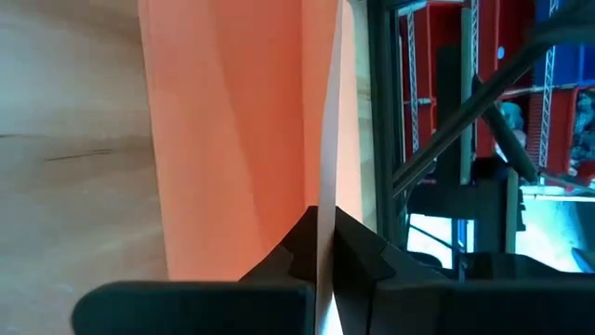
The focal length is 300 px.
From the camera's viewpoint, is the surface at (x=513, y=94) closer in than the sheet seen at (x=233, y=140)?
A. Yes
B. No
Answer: B
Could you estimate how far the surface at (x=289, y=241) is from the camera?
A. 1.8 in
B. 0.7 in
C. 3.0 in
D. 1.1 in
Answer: C
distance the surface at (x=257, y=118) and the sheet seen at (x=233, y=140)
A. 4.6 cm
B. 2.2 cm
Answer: B
